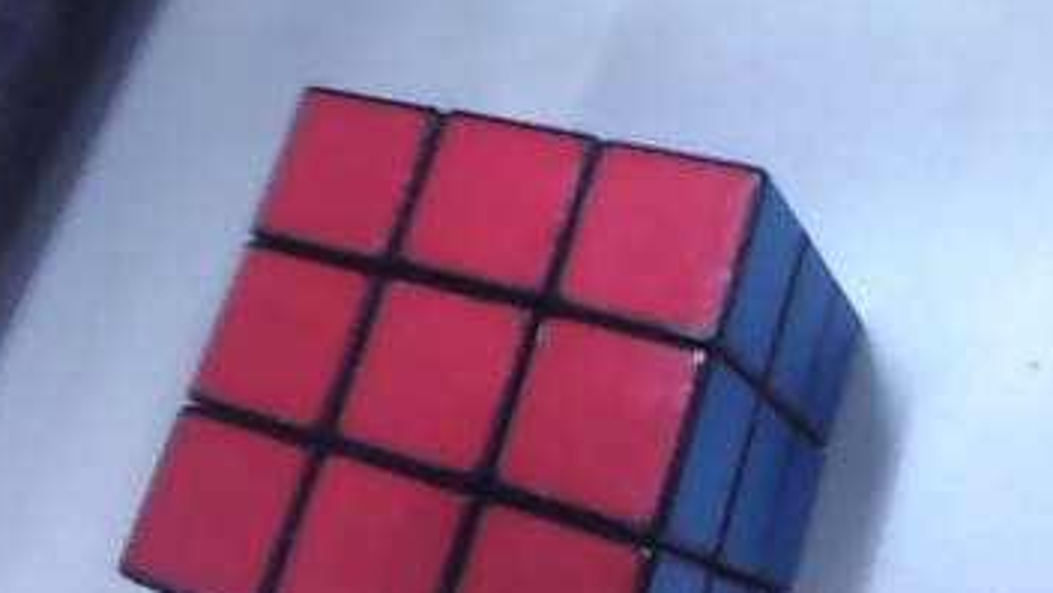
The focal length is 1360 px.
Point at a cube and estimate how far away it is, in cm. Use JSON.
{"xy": [501, 441], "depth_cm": 13.3}
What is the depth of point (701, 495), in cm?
13.4
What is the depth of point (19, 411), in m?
0.23
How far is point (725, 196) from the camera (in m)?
0.13
